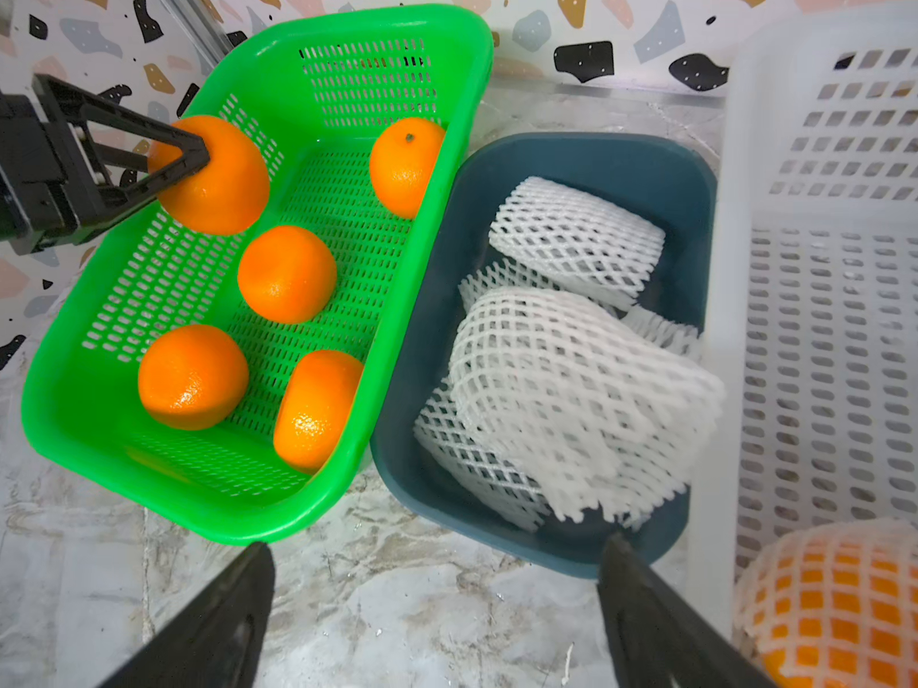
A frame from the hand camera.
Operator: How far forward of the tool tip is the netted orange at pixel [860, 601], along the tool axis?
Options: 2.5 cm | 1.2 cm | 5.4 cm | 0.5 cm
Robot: 2.5 cm
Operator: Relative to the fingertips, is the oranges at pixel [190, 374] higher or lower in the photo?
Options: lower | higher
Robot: higher
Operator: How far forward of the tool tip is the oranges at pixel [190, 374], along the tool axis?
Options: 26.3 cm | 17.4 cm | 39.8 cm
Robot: 17.4 cm
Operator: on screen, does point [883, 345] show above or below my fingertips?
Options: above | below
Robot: above
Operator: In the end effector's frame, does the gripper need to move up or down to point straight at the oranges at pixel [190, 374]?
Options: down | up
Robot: down
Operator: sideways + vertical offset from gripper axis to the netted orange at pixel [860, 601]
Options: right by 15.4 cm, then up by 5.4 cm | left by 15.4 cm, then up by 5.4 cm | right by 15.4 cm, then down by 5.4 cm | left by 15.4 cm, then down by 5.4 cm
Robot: right by 15.4 cm, then down by 5.4 cm
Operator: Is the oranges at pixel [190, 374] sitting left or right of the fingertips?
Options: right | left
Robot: left
